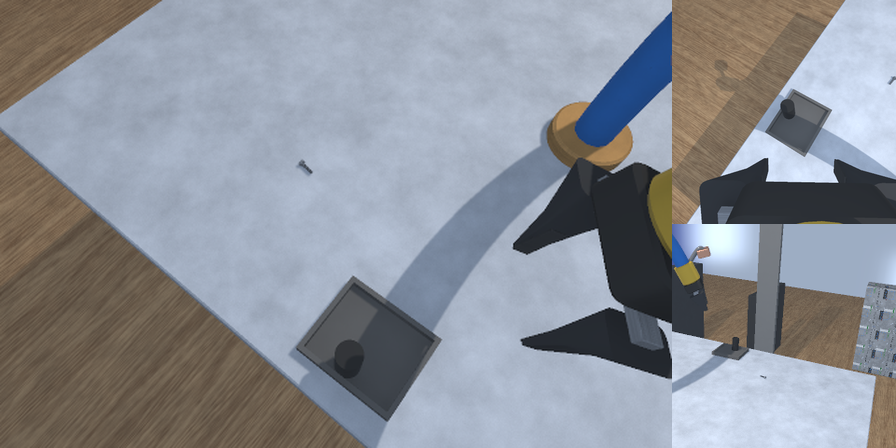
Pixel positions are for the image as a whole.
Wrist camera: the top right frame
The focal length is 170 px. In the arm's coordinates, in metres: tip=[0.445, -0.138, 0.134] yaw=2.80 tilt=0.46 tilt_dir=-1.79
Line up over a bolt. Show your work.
Bolt: at (893, 79)
Spot straight below the gripper: (801, 165)
Error right in the image ≈ 0.185 m
Error up in the image ≈ 0.169 m
Image right, in the arm's axes = (cos(yaw), sin(yaw)) = (cos(2.80), sin(2.80)) = (-0.942, 0.335)
Image up, in the arm's axes = (-sin(yaw), cos(yaw)) = (-0.335, -0.942)
Move = error right × image right + error up × image up = 0.185 × (-0.942, 0.335) + 0.169 × (-0.335, -0.942) = (-0.231, -0.097) m
Goal = tip + move = (0.445, -0.138) + (-0.231, -0.097) = (0.214, -0.235) m
Distance to move = √((-0.231)² + (-0.097)²) = 0.251 m
Lined up to begin with (within 0.02 m)? 0.251 ≥ 0.02, so no
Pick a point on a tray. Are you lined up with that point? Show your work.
Tray: at (800, 124)
Spot straight below the gripper: (801, 165)
Error right in the image ≈ -0.001 m
Error up in the image ≈ 0.077 m
Image right, in the arm's axes = (cos(yaw), sin(yaw)) = (cos(2.80), sin(2.80)) = (-0.942, 0.335)
Image up, in the arm's axes = (-sin(yaw), cos(yaw)) = (-0.335, -0.942)
Move = error right × image right + error up × image up = -0.001 × (-0.942, 0.335) + 0.077 × (-0.335, -0.942) = (-0.025, -0.073) m
Goal = tip + move = (0.445, -0.138) + (-0.025, -0.073) = (0.420, -0.211) m
Distance to move = √((-0.025)² + (-0.073)²) = 0.077 m
Lined up (within 0.02 m)? 0.077 ≥ 0.02, so no
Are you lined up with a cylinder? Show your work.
Cylinder: at (788, 108)
Spot straight below the gripper: (801, 165)
Error right in the image ≈ -0.022 m
Error up in the image ≈ 0.095 m
Image right, in the arm's axes = (cos(yaw), sin(yaw)) = (cos(2.80), sin(2.80)) = (-0.942, 0.335)
Image up, in the arm's axes = (-sin(yaw), cos(yaw)) = (-0.335, -0.942)
Move = error right × image right + error up × image up = -0.022 × (-0.942, 0.335) + 0.095 × (-0.335, -0.942) = (-0.011, -0.097) m
Goal = tip + move = (0.445, -0.138) + (-0.011, -0.097) = (0.434, -0.235) m
Distance to move = √((-0.011)² + (-0.097)²) = 0.098 m
Lined up (within 0.02 m)? 0.098 ≥ 0.02, so no
